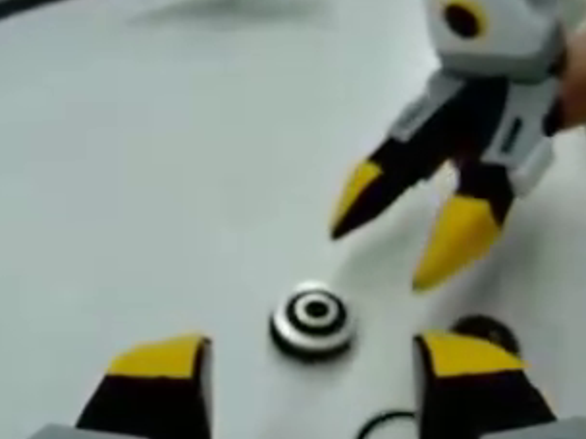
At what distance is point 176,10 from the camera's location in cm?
73.0

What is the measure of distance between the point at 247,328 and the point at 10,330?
138mm

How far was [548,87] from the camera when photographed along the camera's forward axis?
7.09 inches

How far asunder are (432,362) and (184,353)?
63mm

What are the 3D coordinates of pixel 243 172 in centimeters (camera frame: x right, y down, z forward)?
(-3.9, -3.7, 32.0)

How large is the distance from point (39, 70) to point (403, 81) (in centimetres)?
50.8

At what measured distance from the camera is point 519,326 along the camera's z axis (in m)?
0.213

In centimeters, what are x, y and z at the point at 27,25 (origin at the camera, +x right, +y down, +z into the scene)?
(-57.6, -38.4, 67.1)

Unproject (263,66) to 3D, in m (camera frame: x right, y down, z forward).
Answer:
(-0.039, -0.194, 0.497)

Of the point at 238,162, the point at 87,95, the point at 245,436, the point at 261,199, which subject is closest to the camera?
the point at 245,436

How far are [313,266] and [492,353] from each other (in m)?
0.161

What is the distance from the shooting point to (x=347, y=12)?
2.510 ft

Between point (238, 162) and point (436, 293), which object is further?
point (238, 162)

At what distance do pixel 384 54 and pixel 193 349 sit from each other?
0.563m

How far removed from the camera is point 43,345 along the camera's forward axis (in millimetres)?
187

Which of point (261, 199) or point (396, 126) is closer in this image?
point (396, 126)

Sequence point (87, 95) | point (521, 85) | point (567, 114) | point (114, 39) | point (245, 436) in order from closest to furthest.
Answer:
point (245, 436)
point (521, 85)
point (567, 114)
point (87, 95)
point (114, 39)

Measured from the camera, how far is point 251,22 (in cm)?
66.5

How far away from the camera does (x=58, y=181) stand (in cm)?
29.3

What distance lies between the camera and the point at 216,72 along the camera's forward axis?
1.560 feet

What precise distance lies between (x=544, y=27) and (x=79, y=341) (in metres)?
0.293

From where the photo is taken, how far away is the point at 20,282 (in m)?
0.216

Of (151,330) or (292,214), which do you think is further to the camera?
(292,214)
